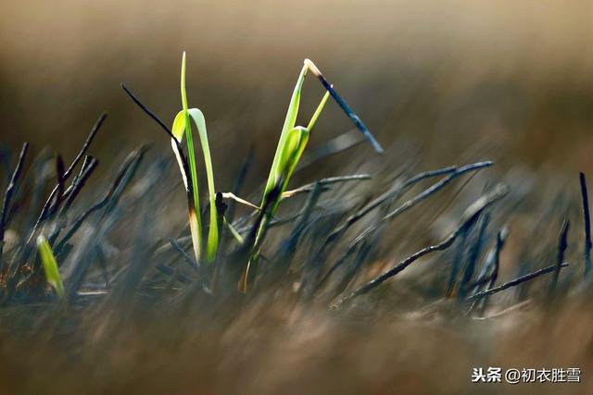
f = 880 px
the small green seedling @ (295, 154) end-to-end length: 0.071 meters
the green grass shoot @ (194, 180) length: 0.065 meters
